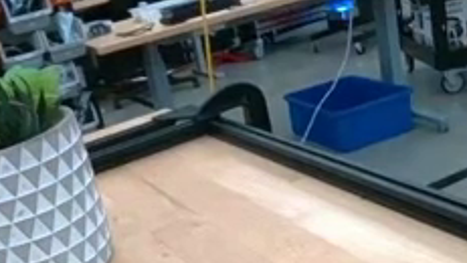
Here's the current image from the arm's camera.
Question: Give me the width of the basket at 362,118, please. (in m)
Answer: 0.53 m.

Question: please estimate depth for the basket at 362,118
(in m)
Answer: 2.78 m.

